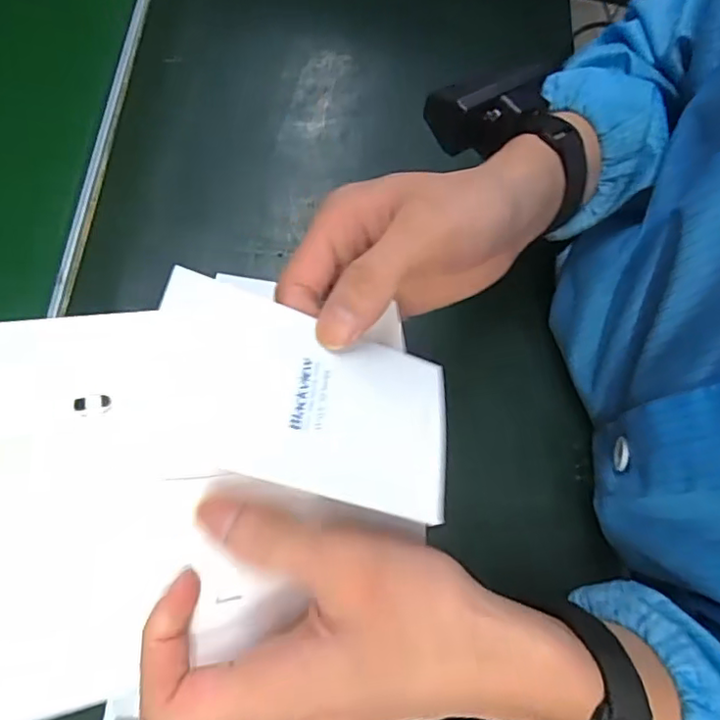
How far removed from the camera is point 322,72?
0.475 meters

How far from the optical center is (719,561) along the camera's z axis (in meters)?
0.288

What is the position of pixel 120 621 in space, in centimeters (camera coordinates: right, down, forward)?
(-9.0, 9.5, 24.0)

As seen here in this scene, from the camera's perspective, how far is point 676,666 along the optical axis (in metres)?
0.275

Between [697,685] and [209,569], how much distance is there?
21.1cm

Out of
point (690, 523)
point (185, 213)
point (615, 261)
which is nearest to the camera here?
point (690, 523)

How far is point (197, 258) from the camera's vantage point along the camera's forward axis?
432mm

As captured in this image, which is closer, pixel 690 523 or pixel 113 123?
pixel 690 523

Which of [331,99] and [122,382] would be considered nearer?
[122,382]

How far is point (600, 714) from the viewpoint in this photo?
0.245 metres

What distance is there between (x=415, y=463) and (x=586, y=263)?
0.216 metres

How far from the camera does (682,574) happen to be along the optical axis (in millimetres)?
318

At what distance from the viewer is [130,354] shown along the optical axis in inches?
8.85

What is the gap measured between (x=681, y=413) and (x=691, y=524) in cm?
5.6

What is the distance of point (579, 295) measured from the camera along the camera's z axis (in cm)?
39.1

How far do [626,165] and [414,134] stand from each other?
20.2cm

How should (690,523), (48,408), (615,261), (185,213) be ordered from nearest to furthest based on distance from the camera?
(48,408)
(690,523)
(615,261)
(185,213)

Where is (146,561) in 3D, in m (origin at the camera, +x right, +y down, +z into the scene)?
(-0.082, 0.075, 0.241)

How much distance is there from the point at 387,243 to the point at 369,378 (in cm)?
5.6

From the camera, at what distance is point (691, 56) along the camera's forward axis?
1.000ft

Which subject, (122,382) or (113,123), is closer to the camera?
(122,382)

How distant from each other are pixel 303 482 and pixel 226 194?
1.004ft

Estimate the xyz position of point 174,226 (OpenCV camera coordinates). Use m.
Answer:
(-0.142, -0.105, 0.441)
